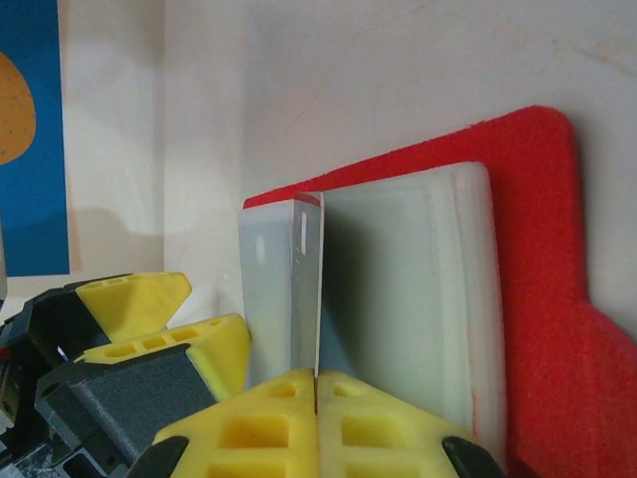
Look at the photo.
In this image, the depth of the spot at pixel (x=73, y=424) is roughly 13 cm.
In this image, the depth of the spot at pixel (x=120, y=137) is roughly 58 cm.
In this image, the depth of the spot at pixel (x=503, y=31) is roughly 7 cm.
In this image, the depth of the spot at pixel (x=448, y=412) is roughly 8 cm.
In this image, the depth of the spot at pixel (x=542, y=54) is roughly 6 cm.
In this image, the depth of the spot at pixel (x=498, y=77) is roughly 7 cm.
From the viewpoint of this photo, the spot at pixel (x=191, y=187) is 38 cm away.
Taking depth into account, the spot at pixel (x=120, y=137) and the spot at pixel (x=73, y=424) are 54 cm apart.
